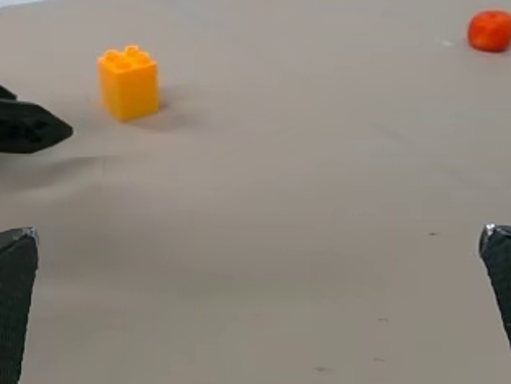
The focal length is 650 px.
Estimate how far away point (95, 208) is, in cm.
35.2
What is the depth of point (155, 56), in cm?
53.8
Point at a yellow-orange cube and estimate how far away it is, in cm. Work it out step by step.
Position in the image: (126, 72)
Edge pixels: (102, 86), (157, 79)
Size in the image = √((157 - 102)² + (86 - 79)²) = 55 px
Physical size ≈ 3.7 cm
Depth = focal length · physical size / size in the image = 650 · 3.7 / 55 = 43.7 cm
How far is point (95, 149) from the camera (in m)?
0.405
